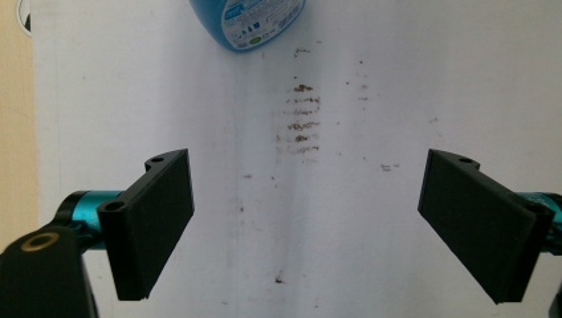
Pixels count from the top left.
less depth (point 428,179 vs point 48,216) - Point 428,179
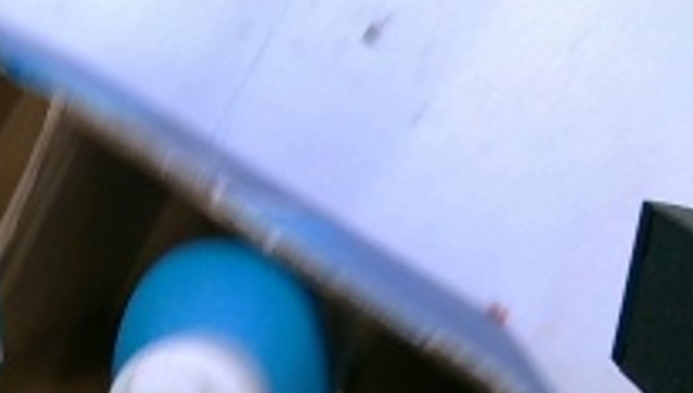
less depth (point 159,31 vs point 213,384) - Point 213,384
